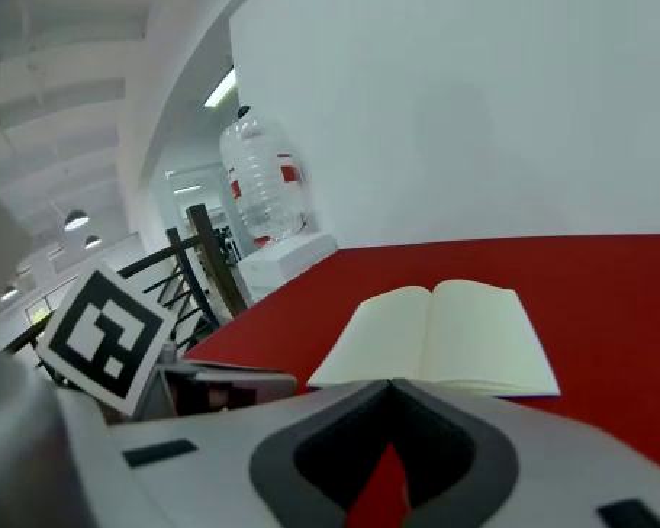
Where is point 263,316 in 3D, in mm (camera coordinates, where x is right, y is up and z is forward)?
(-169, -130, 549)

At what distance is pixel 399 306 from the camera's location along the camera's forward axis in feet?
1.135

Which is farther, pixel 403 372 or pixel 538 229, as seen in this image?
pixel 538 229

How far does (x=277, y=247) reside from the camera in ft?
2.693

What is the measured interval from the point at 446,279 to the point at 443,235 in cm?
26.2

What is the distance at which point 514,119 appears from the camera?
14.70 inches

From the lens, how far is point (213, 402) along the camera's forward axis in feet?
0.461

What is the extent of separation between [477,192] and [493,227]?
0.113 metres

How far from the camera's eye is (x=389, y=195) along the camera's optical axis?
2.255 feet

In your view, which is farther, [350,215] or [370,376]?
[350,215]

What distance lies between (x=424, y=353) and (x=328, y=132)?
2.558ft

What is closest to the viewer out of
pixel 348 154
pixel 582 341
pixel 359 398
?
pixel 359 398

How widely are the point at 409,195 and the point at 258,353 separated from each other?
0.594 metres

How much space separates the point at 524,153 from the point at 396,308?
1.731 feet

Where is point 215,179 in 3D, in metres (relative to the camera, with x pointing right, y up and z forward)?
(-2.533, 1.810, 4.593)

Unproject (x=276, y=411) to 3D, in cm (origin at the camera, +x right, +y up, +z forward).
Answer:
(-2.2, -5.3, 7.3)

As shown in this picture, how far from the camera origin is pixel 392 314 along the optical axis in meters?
0.336

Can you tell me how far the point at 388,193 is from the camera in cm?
68.9

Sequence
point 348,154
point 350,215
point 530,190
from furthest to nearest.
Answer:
point 350,215, point 348,154, point 530,190

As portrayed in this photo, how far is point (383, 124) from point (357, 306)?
1.830 ft

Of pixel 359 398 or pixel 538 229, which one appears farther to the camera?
pixel 538 229

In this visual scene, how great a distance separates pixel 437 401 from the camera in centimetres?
6.9

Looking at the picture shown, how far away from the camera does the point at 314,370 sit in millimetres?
307
